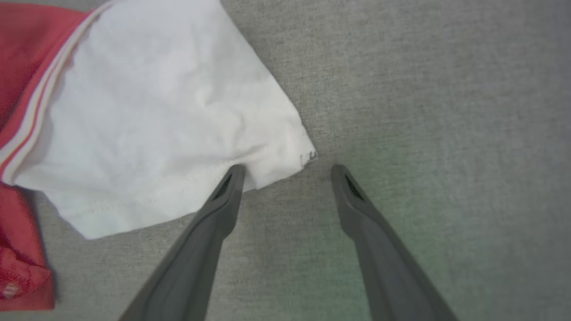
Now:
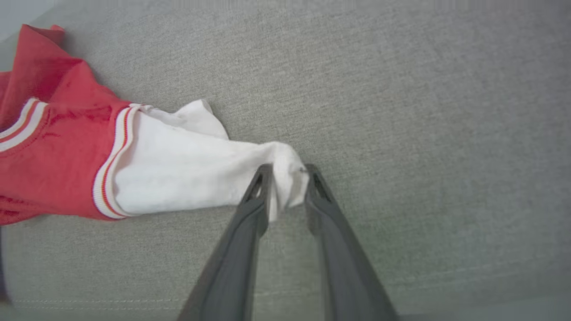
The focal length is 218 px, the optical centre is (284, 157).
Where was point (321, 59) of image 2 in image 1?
[298, 249]
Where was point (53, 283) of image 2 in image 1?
out of view
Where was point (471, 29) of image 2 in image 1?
[504, 249]
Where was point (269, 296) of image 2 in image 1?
out of view
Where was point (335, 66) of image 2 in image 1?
[315, 265]
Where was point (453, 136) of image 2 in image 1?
out of view
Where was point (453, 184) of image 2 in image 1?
out of view
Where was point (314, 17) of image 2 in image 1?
[295, 173]
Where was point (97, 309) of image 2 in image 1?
out of view
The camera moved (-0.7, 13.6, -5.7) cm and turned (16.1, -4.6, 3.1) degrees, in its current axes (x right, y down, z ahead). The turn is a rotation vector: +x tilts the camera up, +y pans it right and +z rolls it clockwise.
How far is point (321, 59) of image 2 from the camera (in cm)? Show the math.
Match in image 1: (298, 249)
Lens distortion: small
Without the rotation = (298, 249) rotated by (-16.1, 4.6, -3.1) degrees = (328, 333)
Shift in y = 333 − 59 = 274 px
Pixels from centre = 333 − 157 = 176 px
Depth = (focal length × move down − pixels from centre × move ahead) ÷ shift = (218 × 13.6 − 176 × (-5.7)) ÷ 274 = (2964.8 − (-1003.2)) ÷ 274 = 3968 ÷ 274 = 14.5 cm
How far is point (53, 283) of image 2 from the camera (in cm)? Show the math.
Match in image 1: out of view, so can't triangulate
Depth by eye ≈ 16.0 cm
